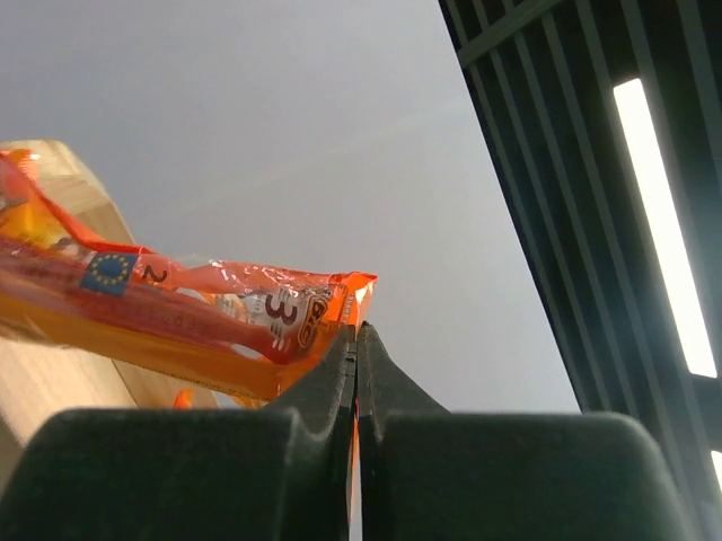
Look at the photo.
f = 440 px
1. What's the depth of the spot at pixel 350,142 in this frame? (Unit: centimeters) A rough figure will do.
57 cm
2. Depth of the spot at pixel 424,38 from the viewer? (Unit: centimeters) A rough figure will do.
62 cm
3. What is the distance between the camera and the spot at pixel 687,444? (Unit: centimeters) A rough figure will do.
196 cm
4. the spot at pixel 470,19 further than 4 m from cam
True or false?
false
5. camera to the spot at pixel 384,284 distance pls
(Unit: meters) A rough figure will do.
0.60 m
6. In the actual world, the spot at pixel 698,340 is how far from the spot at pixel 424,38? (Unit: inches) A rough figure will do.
70 in
